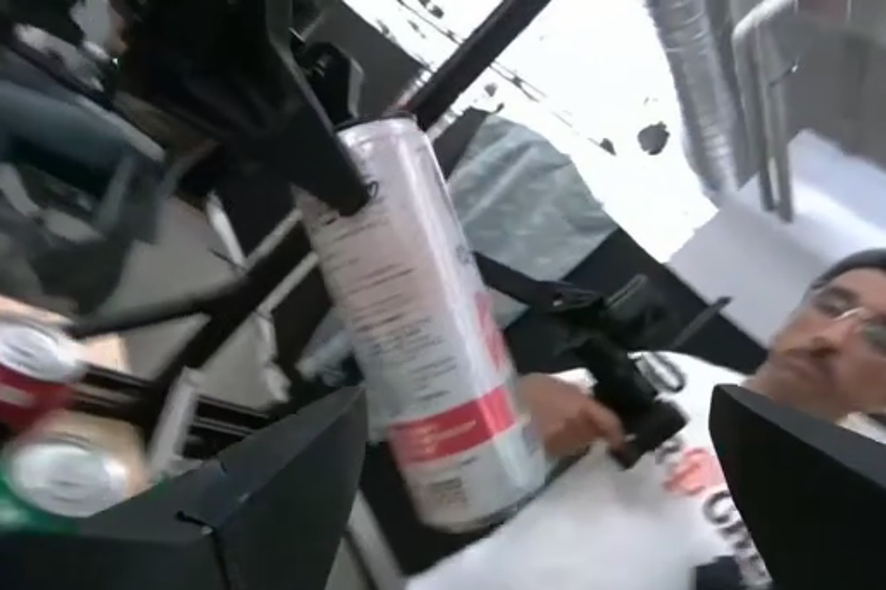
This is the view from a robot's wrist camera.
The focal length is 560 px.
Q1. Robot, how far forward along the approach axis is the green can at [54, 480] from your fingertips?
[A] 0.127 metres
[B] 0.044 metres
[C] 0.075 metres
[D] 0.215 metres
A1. A

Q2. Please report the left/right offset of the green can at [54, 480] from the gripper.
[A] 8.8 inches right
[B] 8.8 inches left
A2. B

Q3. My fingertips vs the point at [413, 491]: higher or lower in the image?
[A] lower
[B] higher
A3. B

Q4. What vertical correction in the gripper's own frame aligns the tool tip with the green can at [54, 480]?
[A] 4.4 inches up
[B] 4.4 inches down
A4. B

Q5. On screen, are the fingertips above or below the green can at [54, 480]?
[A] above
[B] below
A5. A

